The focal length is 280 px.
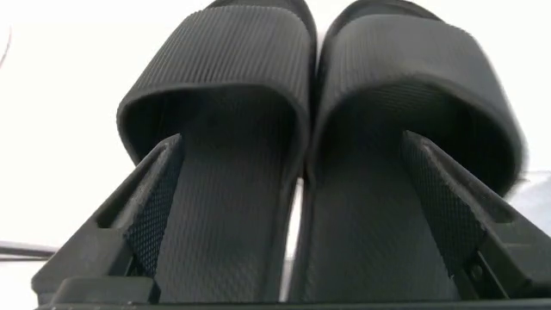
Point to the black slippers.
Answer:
(232, 129)

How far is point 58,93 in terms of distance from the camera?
215 millimetres

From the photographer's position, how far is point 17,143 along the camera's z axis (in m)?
0.21

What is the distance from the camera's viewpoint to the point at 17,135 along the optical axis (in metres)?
0.21
